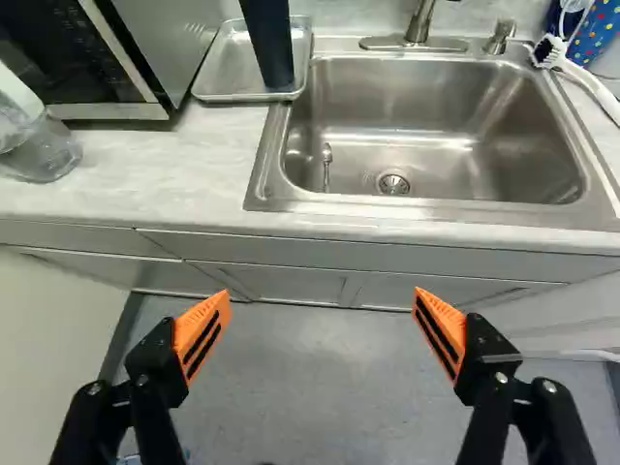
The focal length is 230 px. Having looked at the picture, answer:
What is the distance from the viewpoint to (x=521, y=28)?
0.545 meters

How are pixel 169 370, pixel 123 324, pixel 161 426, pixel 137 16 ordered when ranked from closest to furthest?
pixel 161 426
pixel 169 370
pixel 137 16
pixel 123 324

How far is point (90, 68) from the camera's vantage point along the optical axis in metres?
0.337

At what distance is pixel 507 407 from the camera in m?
0.092

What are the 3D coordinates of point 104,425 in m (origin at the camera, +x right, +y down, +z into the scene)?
(-0.093, 0.079, 0.097)

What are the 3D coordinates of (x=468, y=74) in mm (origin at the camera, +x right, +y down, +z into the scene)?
(350, -396, 538)

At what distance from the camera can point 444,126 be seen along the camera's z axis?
63.9 cm

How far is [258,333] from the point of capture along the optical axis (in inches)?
39.46

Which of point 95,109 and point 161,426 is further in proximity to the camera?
point 95,109

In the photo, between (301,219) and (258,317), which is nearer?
(301,219)

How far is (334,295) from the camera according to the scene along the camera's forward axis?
0.799 meters

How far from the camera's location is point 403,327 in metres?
1.002

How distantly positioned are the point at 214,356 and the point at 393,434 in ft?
2.496

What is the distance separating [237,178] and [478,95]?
61.6 centimetres

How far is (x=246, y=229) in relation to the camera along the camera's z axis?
0.382 metres

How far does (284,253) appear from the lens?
457 mm

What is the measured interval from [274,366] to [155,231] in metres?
0.763

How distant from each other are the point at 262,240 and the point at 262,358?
2.458 feet

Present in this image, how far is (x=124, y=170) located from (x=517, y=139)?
0.823m

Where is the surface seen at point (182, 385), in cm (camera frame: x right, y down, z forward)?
(-7.1, 7.5, 12.1)

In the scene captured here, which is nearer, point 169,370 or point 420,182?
point 169,370

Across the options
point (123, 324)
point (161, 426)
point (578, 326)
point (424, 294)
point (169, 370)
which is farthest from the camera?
point (123, 324)

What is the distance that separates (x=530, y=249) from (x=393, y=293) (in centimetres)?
37.3
